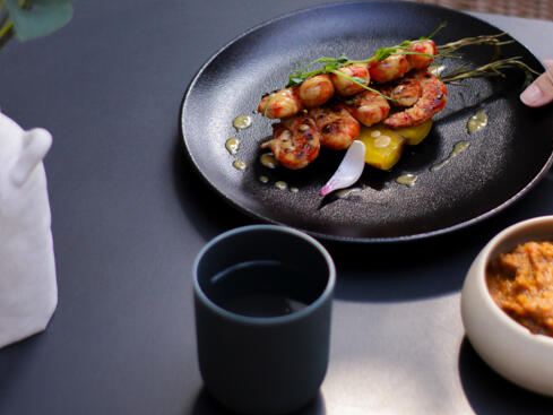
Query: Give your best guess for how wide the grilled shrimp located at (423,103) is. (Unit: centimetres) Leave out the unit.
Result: 3.1
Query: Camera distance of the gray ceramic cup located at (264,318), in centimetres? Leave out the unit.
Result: 62.1
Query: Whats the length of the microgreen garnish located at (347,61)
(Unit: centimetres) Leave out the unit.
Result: 12.3
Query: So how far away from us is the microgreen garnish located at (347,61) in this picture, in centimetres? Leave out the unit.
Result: 86.4
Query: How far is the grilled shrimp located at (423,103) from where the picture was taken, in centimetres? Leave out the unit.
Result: 84.1
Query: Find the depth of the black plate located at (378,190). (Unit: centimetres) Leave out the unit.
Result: 79.2
